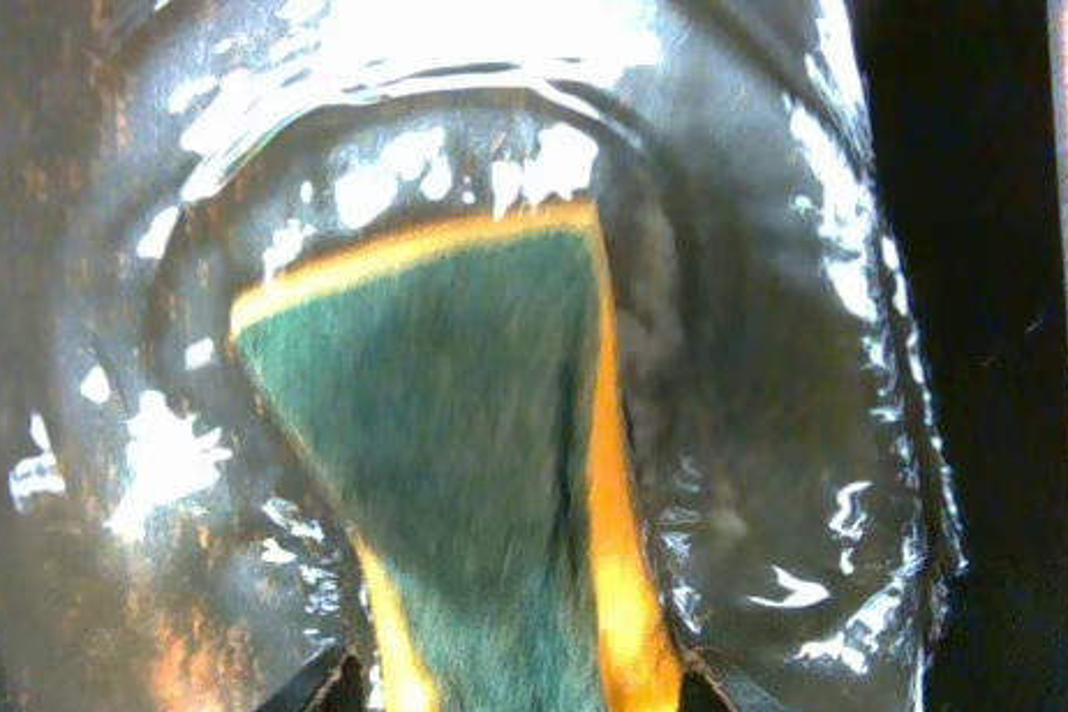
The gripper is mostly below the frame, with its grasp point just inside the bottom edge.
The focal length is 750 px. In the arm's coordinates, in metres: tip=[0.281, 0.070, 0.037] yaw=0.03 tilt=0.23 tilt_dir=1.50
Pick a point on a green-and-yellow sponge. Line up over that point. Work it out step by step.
Green-and-yellow sponge: at (456, 440)
Where the gripper would land: (515, 631)
Error right in the picture ~ -0.008 m
Error up in the picture ~ 0.028 m
Picture right, in the arm's axes = (cos(yaw), sin(yaw)) = (cos(0.03), sin(0.03)) = (1.000, 0.030)
Picture up, in the arm's axes = (-sin(yaw), cos(yaw)) = (-0.030, 1.000)
Move = error right * picture right + error up * picture up = -0.008 * (1.000, 0.030) + 0.028 * (-0.030, 1.000) = (-0.009, 0.028) m
Goal = tip + move = (0.281, 0.070) + (-0.009, 0.028) = (0.272, 0.098) m
Length of the move = sqrt((-0.009)**2 + 0.028**2) = 0.029 m
Lined up already (within 0.02 m)? 0.029 >= 0.02, so no
